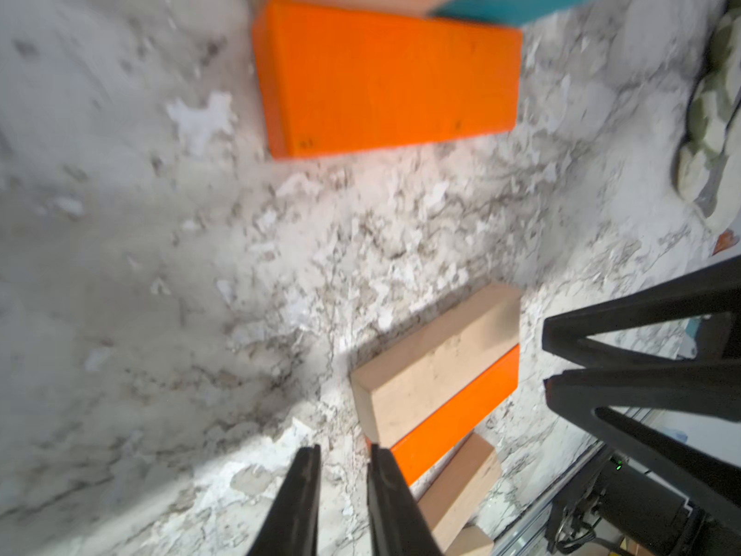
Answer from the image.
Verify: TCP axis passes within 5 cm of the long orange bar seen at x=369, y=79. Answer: no
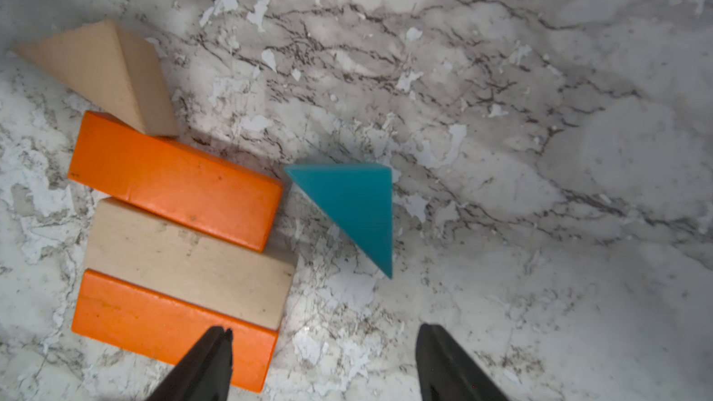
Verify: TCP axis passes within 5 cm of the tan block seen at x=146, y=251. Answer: no
